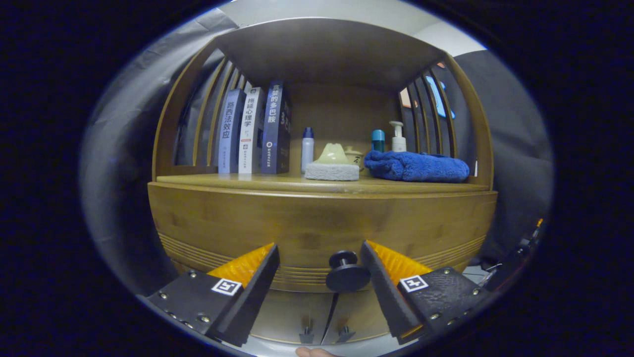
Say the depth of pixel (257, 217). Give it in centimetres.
~14.3 centimetres
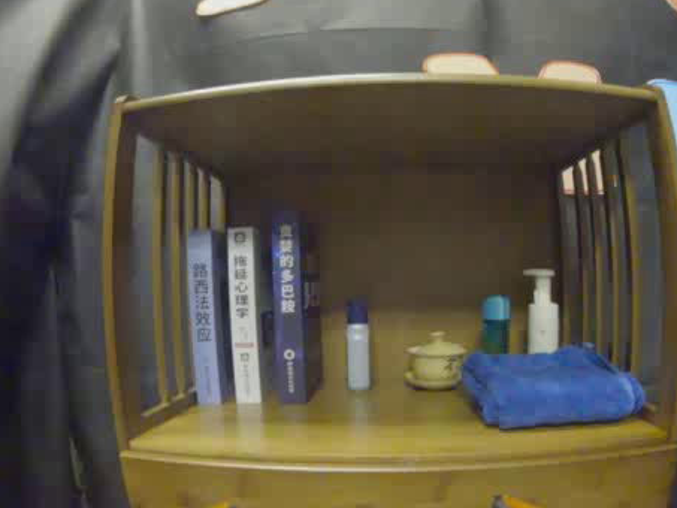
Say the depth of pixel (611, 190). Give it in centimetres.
~56.5 centimetres
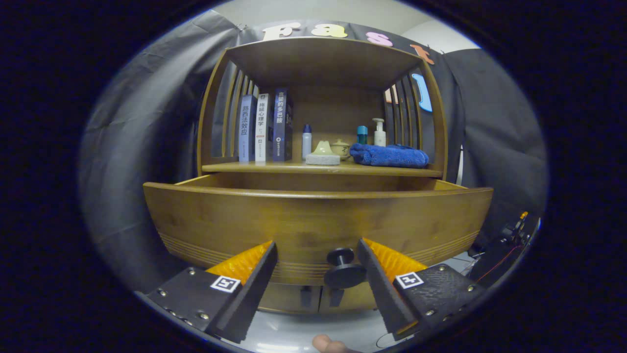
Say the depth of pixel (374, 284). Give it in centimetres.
~8.7 centimetres
